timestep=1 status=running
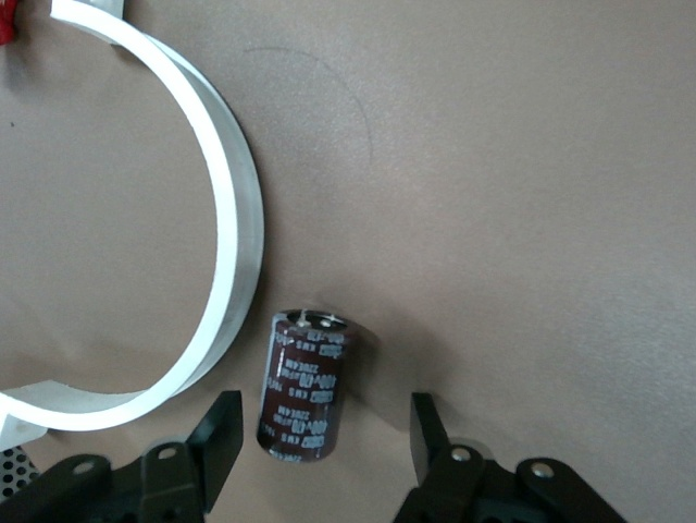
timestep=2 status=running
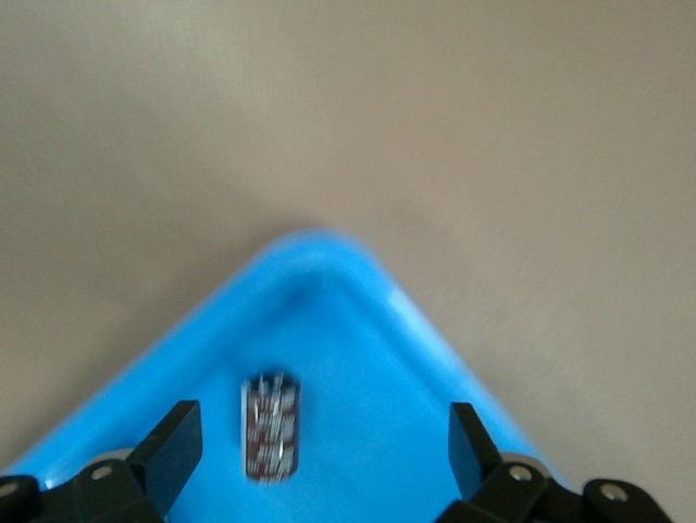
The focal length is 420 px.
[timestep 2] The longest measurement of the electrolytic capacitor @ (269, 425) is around 5 centimeters.
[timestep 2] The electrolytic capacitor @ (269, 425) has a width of 3 centimeters.
